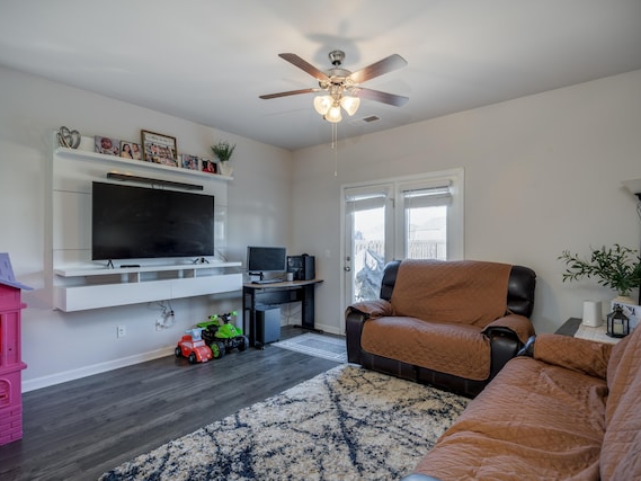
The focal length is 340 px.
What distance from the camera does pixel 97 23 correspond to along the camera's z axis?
2.25 metres

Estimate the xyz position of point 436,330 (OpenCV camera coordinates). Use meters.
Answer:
(0.98, 0.76, 2.90)

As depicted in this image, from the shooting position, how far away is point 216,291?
12.9 feet

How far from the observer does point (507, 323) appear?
2.67 metres

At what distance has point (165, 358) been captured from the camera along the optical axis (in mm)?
3720

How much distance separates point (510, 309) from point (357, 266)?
198 centimetres

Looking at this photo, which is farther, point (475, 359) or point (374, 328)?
point (374, 328)

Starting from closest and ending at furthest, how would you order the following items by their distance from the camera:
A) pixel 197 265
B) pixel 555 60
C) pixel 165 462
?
1. pixel 165 462
2. pixel 555 60
3. pixel 197 265

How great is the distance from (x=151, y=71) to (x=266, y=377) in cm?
287

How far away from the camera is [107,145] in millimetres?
3329

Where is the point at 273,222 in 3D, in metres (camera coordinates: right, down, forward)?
(-0.70, -0.27, 5.11)

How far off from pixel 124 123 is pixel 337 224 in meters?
2.79

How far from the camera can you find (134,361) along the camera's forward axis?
356 cm

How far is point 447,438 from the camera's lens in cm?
140

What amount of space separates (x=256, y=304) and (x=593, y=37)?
3985 millimetres

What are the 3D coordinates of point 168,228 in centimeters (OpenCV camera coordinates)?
(-164, -13, 370)

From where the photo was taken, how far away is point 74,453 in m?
2.07

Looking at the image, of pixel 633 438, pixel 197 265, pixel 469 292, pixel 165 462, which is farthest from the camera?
pixel 197 265

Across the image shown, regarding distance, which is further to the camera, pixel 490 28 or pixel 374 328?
pixel 374 328

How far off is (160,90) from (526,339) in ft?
12.6

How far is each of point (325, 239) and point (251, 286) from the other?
4.44 ft

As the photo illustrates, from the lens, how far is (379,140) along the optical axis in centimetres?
443

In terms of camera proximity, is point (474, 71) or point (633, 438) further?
point (474, 71)
